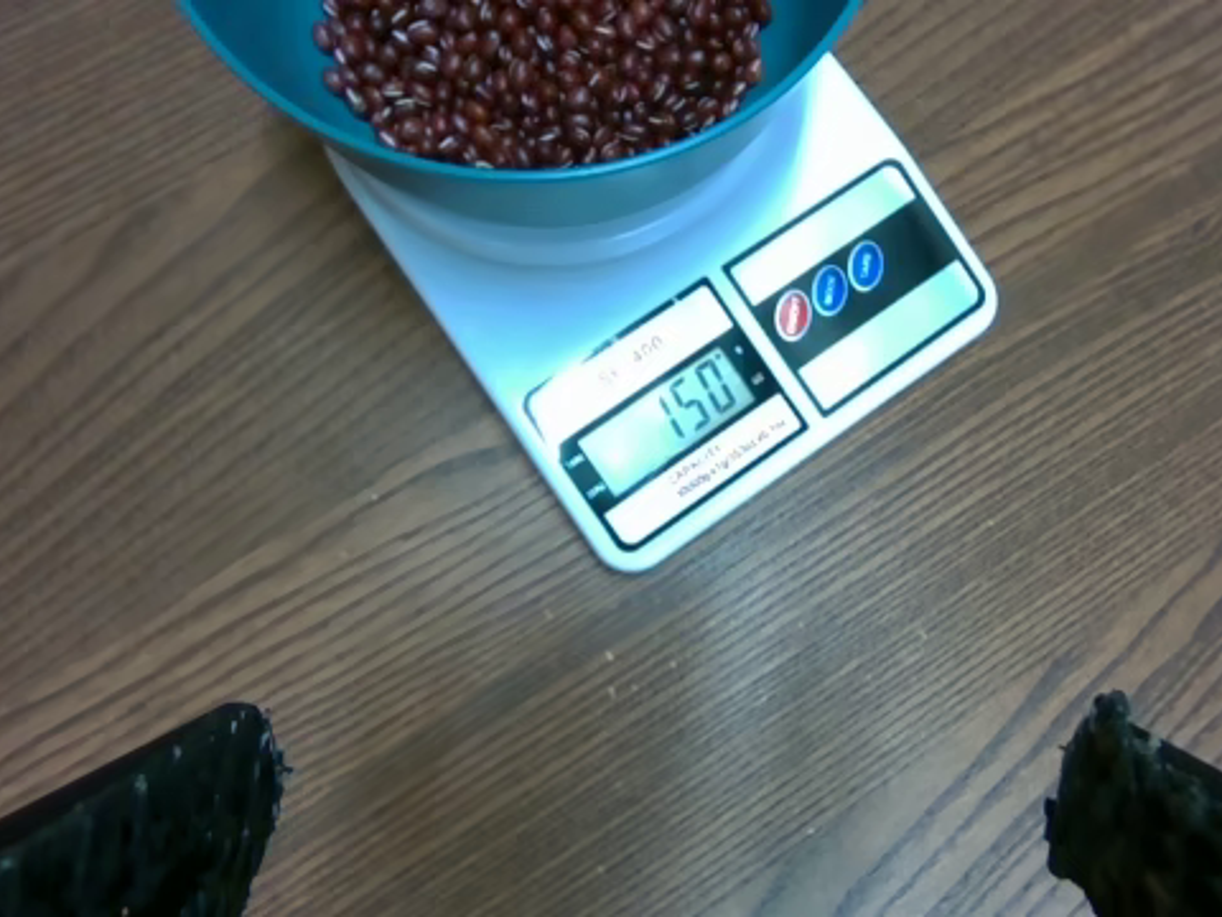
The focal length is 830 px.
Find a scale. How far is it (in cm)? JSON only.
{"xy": [688, 334], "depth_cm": 24.9}
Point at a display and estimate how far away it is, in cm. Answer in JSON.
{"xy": [688, 406], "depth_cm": 24.8}
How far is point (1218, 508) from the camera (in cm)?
27.4
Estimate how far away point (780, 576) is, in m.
0.260
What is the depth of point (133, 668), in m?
0.242
